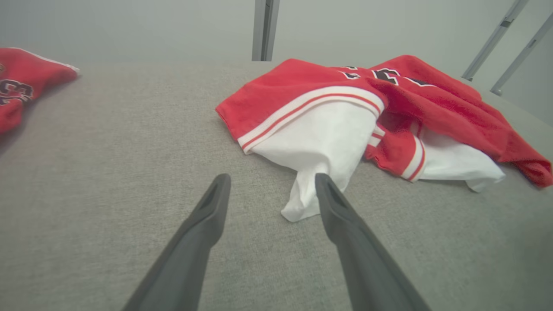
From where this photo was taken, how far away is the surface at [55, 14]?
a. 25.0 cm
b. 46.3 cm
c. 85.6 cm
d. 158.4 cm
b.
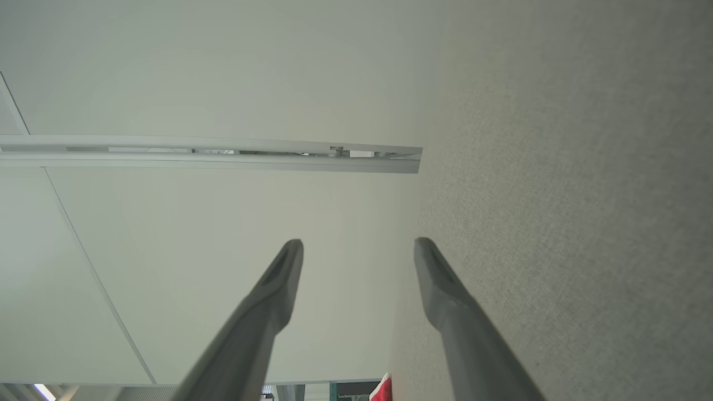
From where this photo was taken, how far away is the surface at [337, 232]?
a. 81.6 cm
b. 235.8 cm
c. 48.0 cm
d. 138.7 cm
a.
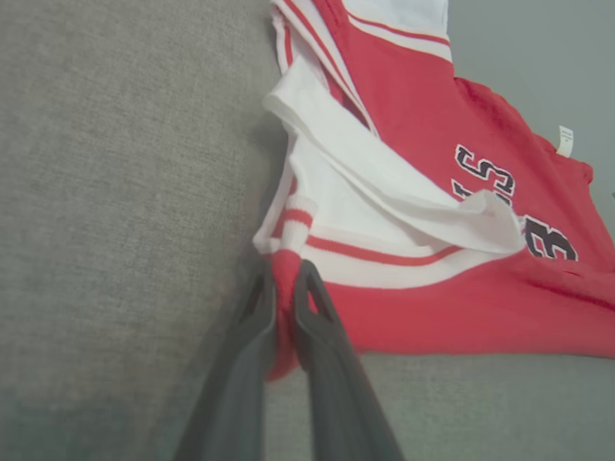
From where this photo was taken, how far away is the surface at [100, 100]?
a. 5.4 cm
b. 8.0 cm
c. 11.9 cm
c.
